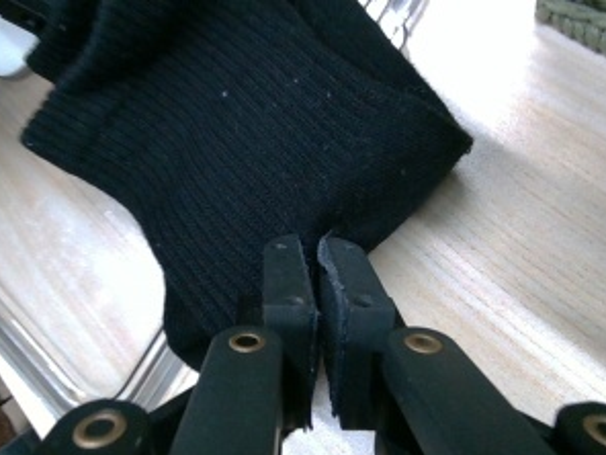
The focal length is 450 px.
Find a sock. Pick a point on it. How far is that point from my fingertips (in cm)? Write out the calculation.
Where the fingertips would meet: at (306, 271), depth ≈ 11.2 cm
Sock: at (244, 113), depth ≈ 10.2 cm
Forward = object depth − fingertip depth = 10.2 − 11.2 = -1.0 cm
Right of the fingertips ≈ -1.5 cm
Down from the fingertips ≈ -3.7 cm
Distance = √(forward² + right² + down²) = √((-1.0)² + (-1.5)² + (-3.7)²) = 4.1 cm
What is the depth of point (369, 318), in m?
0.07
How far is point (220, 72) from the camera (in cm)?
10.7
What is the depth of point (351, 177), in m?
0.09
